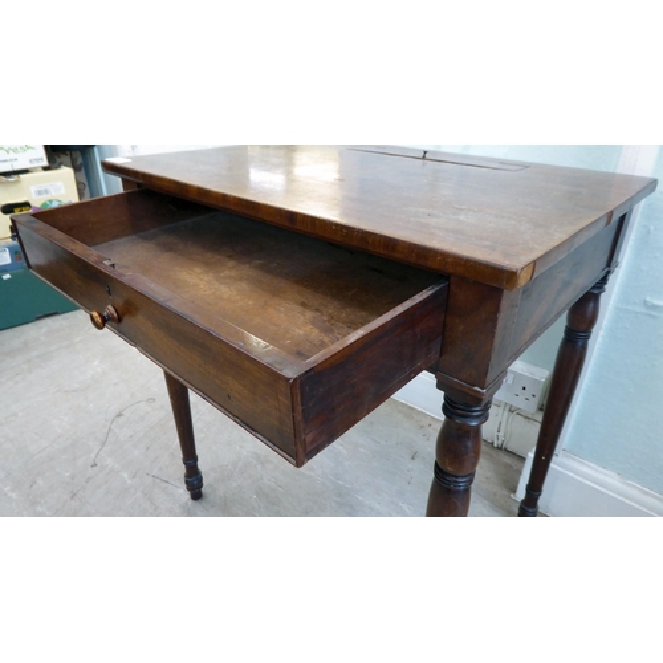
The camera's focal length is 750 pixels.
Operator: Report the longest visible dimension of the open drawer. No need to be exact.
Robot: 642 mm
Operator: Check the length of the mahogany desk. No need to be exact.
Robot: 869 mm
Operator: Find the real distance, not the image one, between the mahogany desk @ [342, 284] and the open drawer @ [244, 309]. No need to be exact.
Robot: 171 mm
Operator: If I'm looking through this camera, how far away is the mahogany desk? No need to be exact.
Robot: 1227 mm
